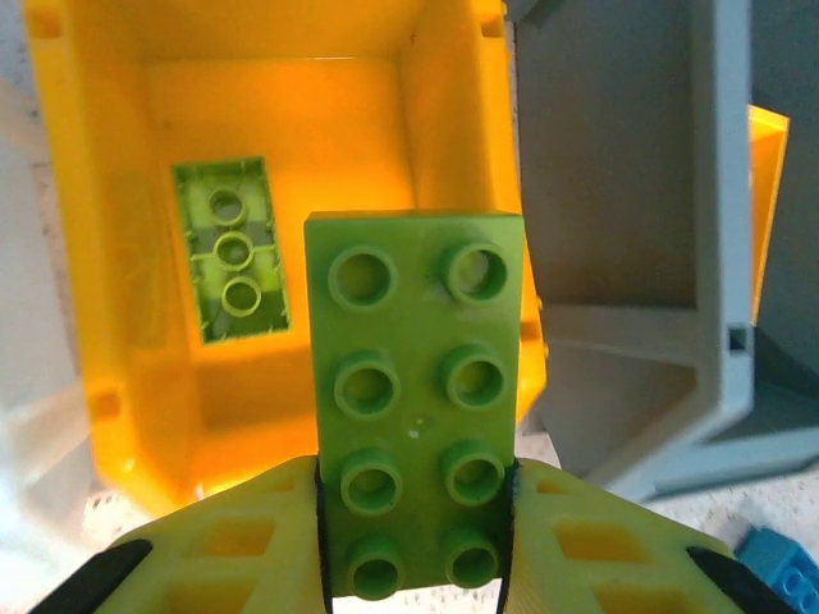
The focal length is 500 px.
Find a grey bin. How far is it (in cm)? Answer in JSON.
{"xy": [614, 154], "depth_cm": 15.5}
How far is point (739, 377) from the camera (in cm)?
12.0
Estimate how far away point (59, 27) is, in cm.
11.2
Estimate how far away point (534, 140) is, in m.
0.21
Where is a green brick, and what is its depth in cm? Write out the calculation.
Location: (416, 385)
Edge pixels: (316, 406), (515, 406)
Size in the image = 515 - 316 = 199 px
True size ≈ 3.2 cm
Distance from the camera = focal length · true size / size in the image = 500 · 3.2 / 199 = 8.0 cm
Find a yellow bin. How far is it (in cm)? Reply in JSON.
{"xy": [71, 192], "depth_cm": 11.4}
